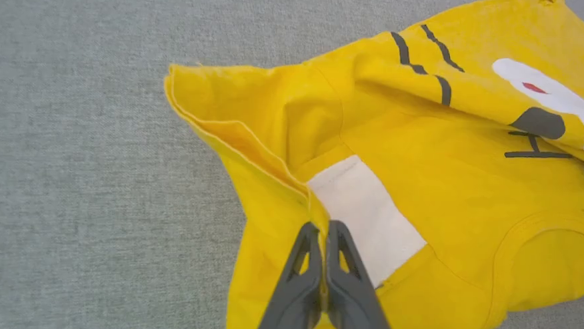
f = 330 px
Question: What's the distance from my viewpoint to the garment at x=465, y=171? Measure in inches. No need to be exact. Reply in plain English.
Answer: Close to 7 inches.

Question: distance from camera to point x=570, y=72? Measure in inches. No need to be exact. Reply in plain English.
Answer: The depth is 9 inches.

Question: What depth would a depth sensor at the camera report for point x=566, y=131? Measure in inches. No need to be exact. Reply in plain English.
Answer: About 7 inches from the camera.

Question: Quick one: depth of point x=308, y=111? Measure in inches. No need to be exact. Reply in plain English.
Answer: 6 inches.

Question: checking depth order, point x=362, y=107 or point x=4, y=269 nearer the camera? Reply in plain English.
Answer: Looks like point x=4, y=269.

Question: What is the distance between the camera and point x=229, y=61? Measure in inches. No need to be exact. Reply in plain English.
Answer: Approximately 7 inches.

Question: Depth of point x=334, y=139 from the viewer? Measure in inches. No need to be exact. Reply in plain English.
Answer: 7 inches.

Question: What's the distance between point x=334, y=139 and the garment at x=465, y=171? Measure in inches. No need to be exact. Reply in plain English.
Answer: About 3 inches.

